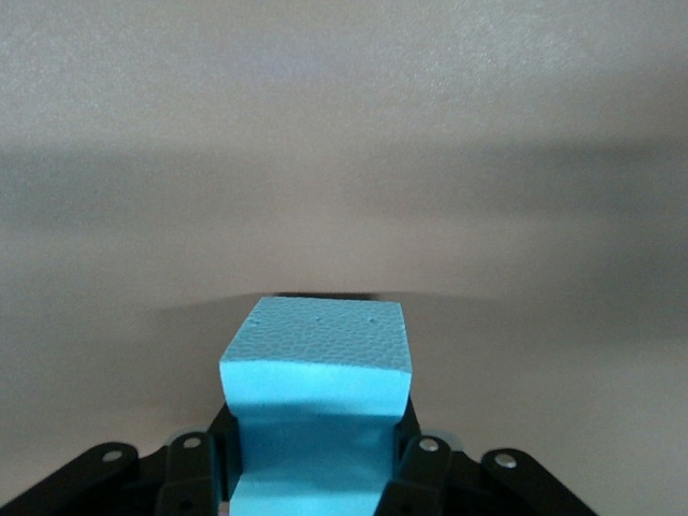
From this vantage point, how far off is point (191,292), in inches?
Approx. 7.2 in

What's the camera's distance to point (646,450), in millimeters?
Approx. 243 mm

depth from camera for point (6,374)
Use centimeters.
Approx. 18.7 cm

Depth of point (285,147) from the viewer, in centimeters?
Approx. 16.8 cm

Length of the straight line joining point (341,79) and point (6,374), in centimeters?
Approx. 19.6 cm

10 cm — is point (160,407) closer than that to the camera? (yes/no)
No

